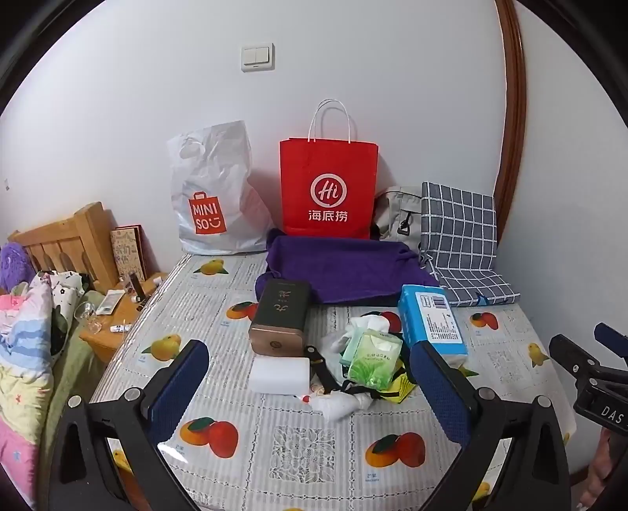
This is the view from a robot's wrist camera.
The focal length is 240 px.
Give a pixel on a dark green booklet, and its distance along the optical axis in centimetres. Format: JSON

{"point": null, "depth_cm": null}

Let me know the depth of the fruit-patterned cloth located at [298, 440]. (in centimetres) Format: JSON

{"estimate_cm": 25.3}

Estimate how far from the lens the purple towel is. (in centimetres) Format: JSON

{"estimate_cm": 54.8}

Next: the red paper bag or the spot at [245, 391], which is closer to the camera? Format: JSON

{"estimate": "spot at [245, 391]"}

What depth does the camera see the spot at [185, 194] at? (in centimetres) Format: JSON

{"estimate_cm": 48.1}

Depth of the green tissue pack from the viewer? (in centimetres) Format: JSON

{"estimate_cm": 29.2}

